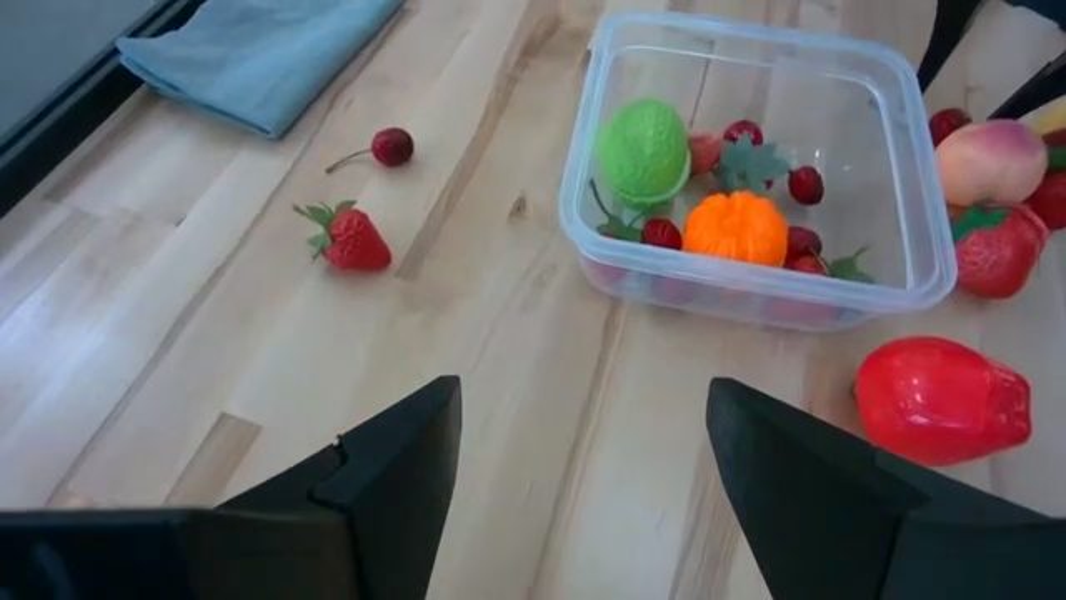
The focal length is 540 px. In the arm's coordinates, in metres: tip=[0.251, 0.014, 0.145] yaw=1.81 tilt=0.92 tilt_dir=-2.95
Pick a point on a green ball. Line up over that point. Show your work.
Green ball: at (642, 150)
Going straight down, the gripper lands at: (544, 534)
Error right in the image: about 0.049 m
Error up in the image: about 0.177 m
Image right, in the arm's axes = (cos(yaw), sin(yaw)) = (cos(1.81), sin(1.81)) = (-0.237, 0.972)
Image up, in the arm's axes = (-sin(yaw), cos(yaw)) = (-0.972, -0.237)
Move = error right * image right + error up * image up = 0.049 * (-0.237, 0.972) + 0.177 * (-0.972, -0.237) = (-0.184, 0.006) m
Goal = tip + move = (0.251, 0.014) + (-0.184, 0.006) = (0.067, 0.020) m
Distance to move = sqrt((-0.184)^2 + 0.006^2) = 0.184 m
Already lined up (within 0.02 m)? 0.184 >= 0.02, so no
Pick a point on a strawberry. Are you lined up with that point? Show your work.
Strawberry: at (347, 239)
Going straight down, the gripper lands at: (544, 534)
Error right in the image: about -0.102 m
Error up in the image: about 0.136 m
Image right, in the arm's axes = (cos(yaw), sin(yaw)) = (cos(1.81), sin(1.81)) = (-0.237, 0.972)
Image up, in the arm's axes = (-sin(yaw), cos(yaw)) = (-0.972, -0.237)
Move = error right * image right + error up * image up = -0.102 * (-0.237, 0.972) + 0.136 * (-0.972, -0.237) = (-0.108, -0.131) m
Goal = tip + move = (0.251, 0.014) + (-0.108, -0.131) = (0.143, -0.117) m
Distance to move = sqrt((-0.108)^2 + (-0.131)^2) = 0.170 m
Lined up (within 0.02 m)? 0.170 >= 0.02, so no
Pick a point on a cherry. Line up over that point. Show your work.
Cherry: at (388, 149)
Going straight down, the gripper lands at: (544, 534)
Error right in the image: about -0.093 m
Error up in the image: about 0.211 m
Image right, in the arm's axes = (cos(yaw), sin(yaw)) = (cos(1.81), sin(1.81)) = (-0.237, 0.972)
Image up, in the arm's axes = (-sin(yaw), cos(yaw)) = (-0.972, -0.237)
Move = error right * image right + error up * image up = -0.093 * (-0.237, 0.972) + 0.211 * (-0.972, -0.237) = (-0.183, -0.140) m
Goal = tip + move = (0.251, 0.014) + (-0.183, -0.140) = (0.068, -0.126) m
Distance to move = sqrt((-0.183)^2 + (-0.140)^2) = 0.230 m
Already lined up (within 0.02 m)? 0.230 >= 0.02, so no
